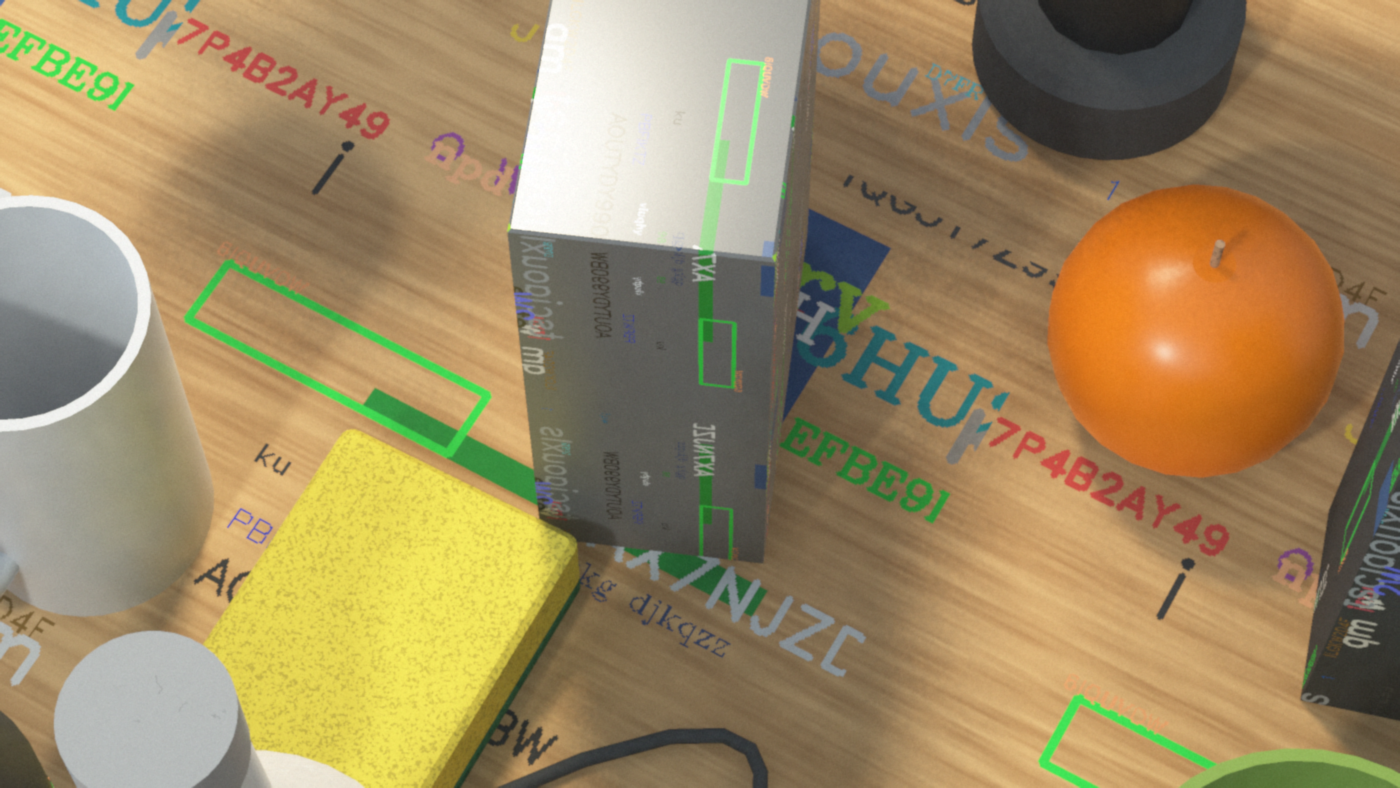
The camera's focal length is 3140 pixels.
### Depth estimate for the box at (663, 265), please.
0.72 metres

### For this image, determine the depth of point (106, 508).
0.80 metres

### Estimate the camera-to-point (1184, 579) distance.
0.85 metres

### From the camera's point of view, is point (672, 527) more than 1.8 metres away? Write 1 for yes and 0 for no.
0

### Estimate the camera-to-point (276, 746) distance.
0.80 metres

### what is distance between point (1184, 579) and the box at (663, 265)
0.21 metres

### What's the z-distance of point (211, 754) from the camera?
0.51 metres

